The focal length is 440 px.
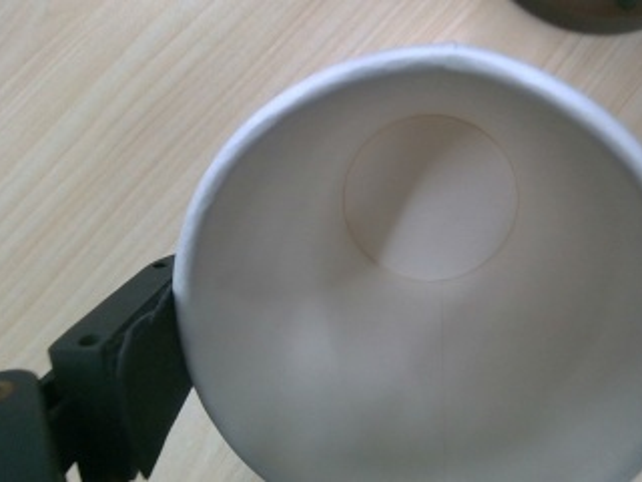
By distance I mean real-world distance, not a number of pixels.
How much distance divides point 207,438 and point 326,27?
18.0 cm

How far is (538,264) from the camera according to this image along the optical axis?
8.6 centimetres

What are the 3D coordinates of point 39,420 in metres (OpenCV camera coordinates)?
(-0.032, 0.021, 0.052)

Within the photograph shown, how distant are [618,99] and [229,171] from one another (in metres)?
0.19

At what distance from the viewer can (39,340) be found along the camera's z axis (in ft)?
0.62

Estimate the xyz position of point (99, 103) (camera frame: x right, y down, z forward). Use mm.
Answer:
(-97, -61, 199)

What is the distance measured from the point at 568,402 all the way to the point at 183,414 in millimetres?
152

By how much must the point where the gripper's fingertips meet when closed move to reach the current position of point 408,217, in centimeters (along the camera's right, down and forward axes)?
(0.6, -1.4, 1.0)

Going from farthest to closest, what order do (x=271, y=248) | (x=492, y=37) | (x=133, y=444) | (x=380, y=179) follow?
(x=492, y=37)
(x=380, y=179)
(x=271, y=248)
(x=133, y=444)

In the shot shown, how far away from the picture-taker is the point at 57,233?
0.640ft

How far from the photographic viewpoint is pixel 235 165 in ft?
0.20

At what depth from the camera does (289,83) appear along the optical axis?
0.19 meters

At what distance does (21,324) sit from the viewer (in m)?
0.19

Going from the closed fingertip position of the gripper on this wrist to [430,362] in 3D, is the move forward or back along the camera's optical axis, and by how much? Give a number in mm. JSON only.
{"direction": "back", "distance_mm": 22}

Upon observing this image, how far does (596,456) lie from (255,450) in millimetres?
53

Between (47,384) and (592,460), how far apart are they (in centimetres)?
7.7

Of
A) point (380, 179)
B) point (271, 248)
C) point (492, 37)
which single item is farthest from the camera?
point (492, 37)

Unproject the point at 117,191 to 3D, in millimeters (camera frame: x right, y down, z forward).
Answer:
(-87, -21, 194)

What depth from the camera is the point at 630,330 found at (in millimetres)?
61

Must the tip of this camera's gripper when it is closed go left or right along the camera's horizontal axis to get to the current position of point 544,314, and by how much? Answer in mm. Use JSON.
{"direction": "right", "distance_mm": 24}

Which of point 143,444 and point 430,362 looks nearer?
point 143,444

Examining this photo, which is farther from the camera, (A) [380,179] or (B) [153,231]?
(B) [153,231]

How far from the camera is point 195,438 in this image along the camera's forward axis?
0.580 feet

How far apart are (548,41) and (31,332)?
0.828 feet

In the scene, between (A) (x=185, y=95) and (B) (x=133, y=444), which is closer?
(B) (x=133, y=444)

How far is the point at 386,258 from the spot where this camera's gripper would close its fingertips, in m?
0.01

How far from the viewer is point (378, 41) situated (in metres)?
0.19
